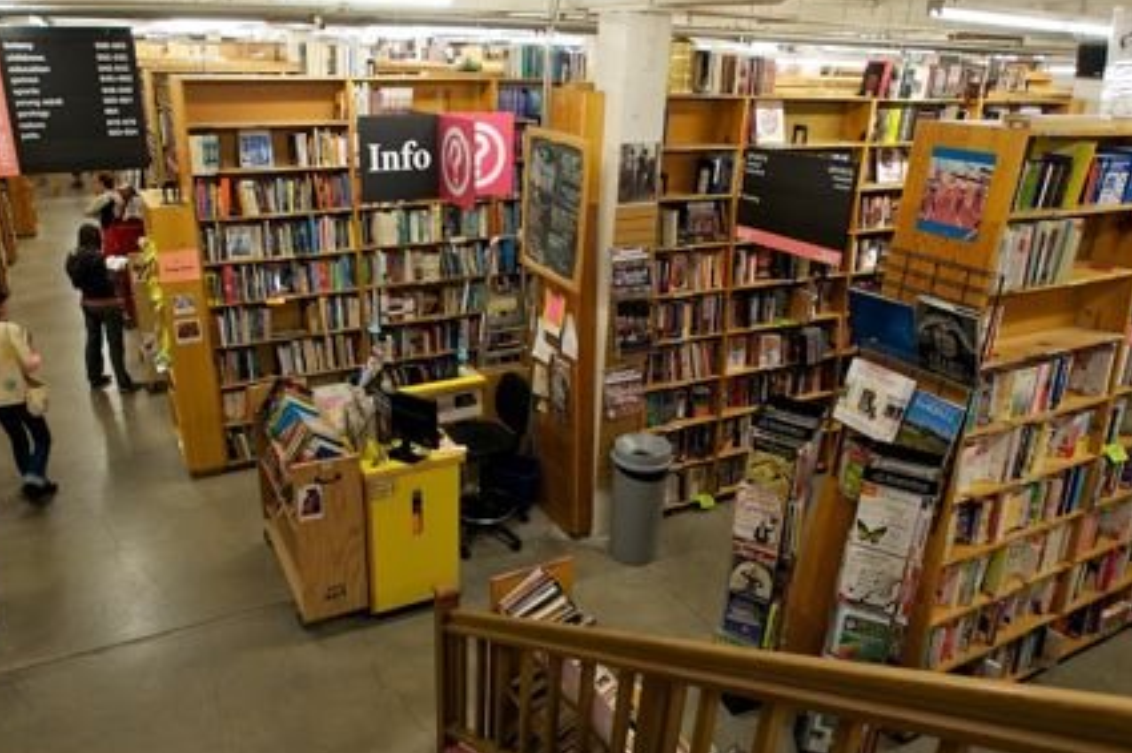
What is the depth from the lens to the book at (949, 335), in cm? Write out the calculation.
Edges: (950, 303), (950, 380)
Physical size across the view ≈ 32.5 cm
Size in the image = 380 - 303 = 77 px
Focal length ≈ 820 px
Distance from the camera = focal length * physical size / size in the image = 820 * 32.5 / 77 = 346.1 cm
